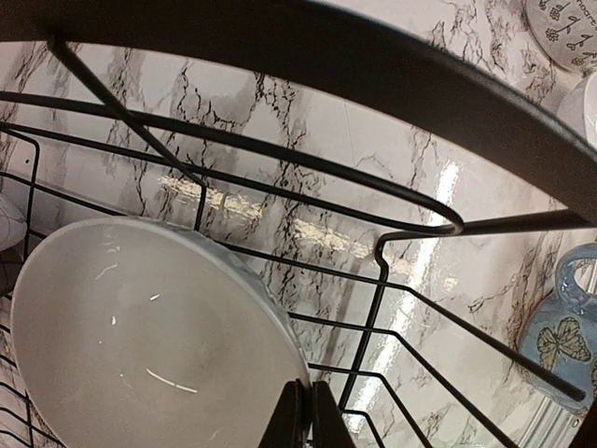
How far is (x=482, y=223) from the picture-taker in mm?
83

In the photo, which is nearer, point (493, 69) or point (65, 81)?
point (65, 81)

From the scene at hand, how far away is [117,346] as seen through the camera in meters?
0.122

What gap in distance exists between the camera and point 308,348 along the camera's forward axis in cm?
18.1

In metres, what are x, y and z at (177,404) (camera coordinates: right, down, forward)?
(-0.060, 0.082, 0.125)

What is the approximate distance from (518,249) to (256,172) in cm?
18.7

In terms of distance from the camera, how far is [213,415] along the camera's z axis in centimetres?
12.3

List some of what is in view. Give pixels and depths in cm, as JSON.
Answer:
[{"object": "white bowl", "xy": [141, 346], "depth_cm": 12.8}]

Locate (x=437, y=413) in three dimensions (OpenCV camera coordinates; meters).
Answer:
(0.098, 0.135, 0.191)

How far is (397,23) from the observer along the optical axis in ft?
0.583

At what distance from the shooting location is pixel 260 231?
17.6 cm

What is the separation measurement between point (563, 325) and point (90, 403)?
0.894 ft

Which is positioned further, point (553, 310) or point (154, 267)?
point (553, 310)

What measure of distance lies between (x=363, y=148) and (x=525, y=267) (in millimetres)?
149

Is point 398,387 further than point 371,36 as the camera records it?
Yes

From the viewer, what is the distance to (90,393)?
4.17 inches

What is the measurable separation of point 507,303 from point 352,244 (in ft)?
0.421

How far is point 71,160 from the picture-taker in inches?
6.49
